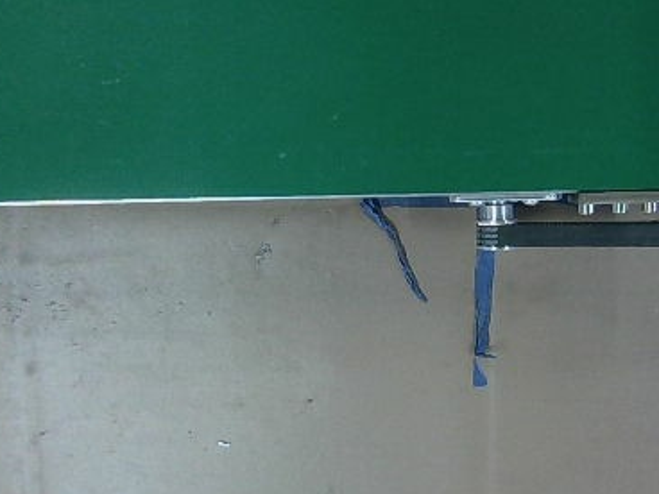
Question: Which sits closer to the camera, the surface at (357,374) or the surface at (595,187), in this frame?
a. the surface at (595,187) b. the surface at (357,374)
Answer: a. the surface at (595,187)

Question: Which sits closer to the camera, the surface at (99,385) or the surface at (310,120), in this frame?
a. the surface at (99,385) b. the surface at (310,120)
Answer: b. the surface at (310,120)

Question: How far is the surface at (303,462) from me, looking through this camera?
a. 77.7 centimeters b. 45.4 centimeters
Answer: b. 45.4 centimeters

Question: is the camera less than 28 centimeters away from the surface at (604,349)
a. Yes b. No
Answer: b. No

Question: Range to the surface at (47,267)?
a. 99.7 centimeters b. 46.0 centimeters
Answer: b. 46.0 centimeters

